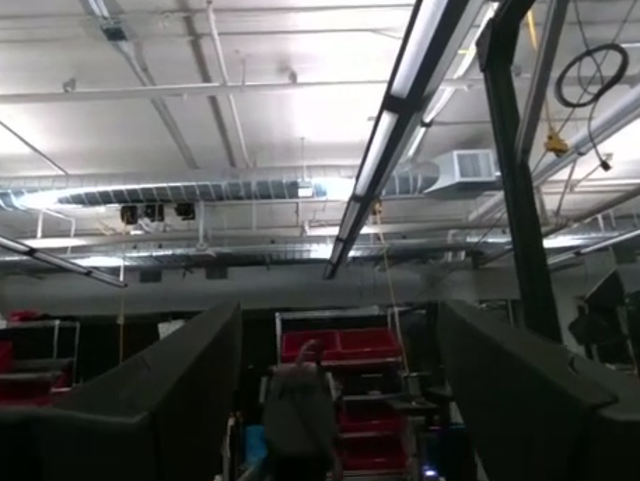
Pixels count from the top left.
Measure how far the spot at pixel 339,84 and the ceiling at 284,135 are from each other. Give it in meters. Straight line: 0.82 m.
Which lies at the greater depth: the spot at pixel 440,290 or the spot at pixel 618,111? The spot at pixel 440,290, I'd say.
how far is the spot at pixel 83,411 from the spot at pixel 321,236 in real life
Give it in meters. I get 5.11 m.
